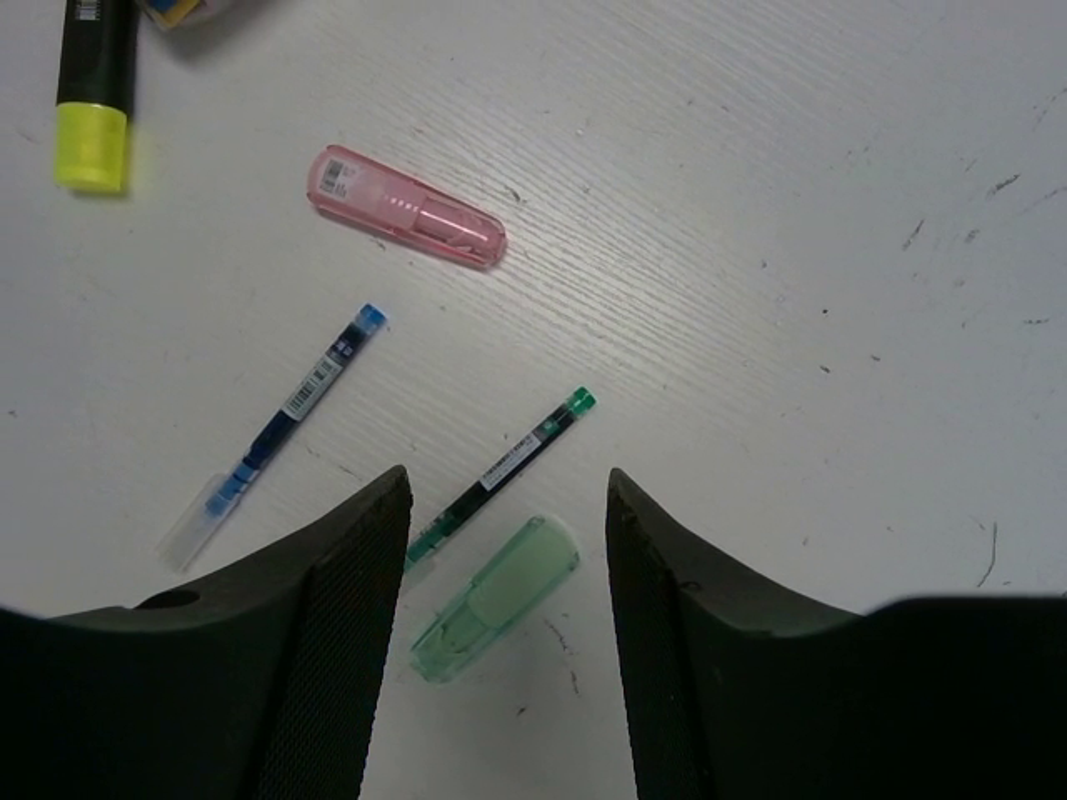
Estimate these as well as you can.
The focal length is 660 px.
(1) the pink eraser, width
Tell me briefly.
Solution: My estimate is 25 millimetres.
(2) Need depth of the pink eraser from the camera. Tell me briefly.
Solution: Estimated at 268 millimetres.
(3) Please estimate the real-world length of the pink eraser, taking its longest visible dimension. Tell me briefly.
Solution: 86 millimetres, roughly.
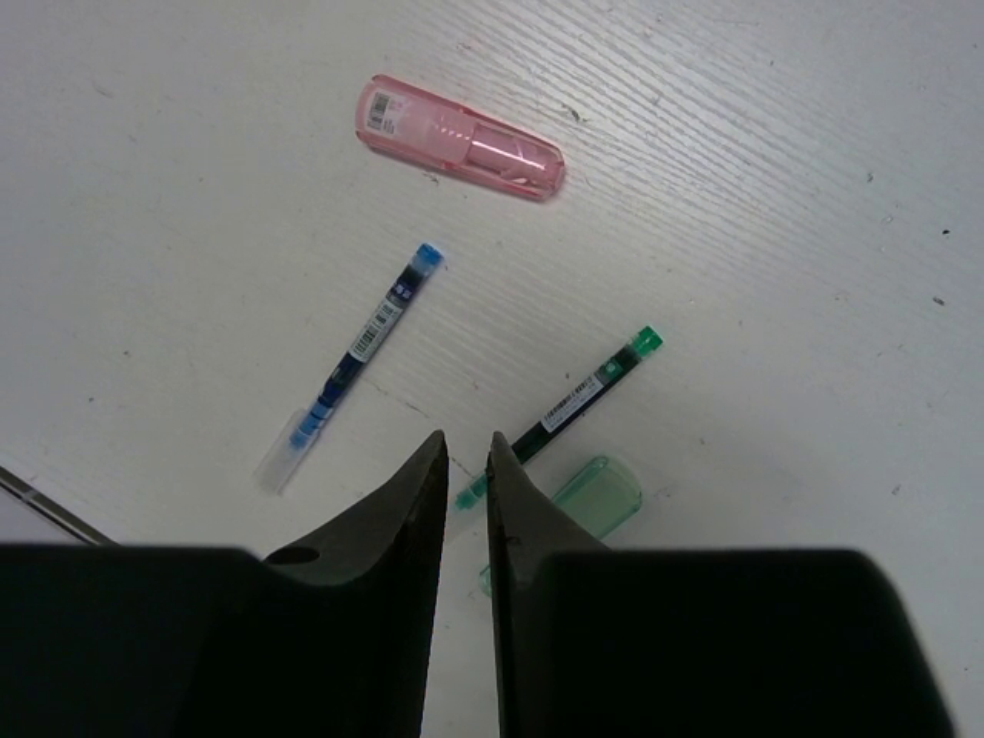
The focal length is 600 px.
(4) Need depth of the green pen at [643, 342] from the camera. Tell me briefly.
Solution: Estimated at 239 millimetres.
